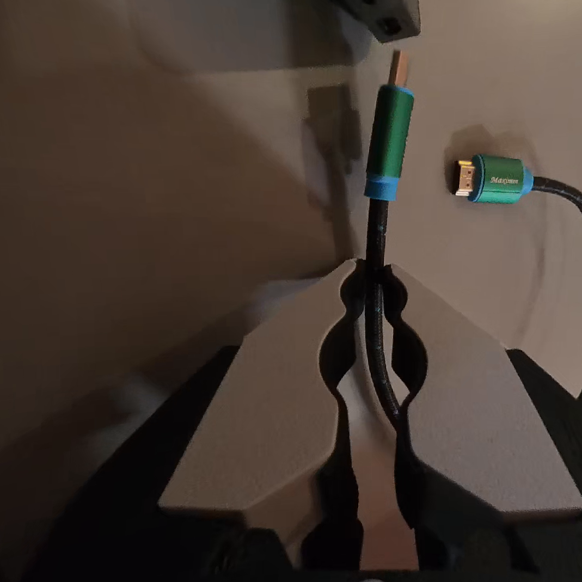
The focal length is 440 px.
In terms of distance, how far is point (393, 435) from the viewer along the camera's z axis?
176 millimetres

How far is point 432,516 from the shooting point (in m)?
0.07

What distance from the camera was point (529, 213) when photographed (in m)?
0.22

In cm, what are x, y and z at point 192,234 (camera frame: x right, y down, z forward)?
(-2.4, -1.4, 12.3)

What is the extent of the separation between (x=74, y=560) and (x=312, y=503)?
1.27 inches

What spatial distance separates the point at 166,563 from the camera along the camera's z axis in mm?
61

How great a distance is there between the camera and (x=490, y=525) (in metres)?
0.06

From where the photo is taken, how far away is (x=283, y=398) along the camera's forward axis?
85mm

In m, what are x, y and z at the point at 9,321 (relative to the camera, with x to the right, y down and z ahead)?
(-0.056, 0.007, 0.105)

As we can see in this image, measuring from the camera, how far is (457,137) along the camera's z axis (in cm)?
17.6

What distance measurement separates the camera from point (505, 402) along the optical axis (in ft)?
0.25

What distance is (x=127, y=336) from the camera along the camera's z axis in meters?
0.12

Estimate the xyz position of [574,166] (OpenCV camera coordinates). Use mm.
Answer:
(173, -75, 239)
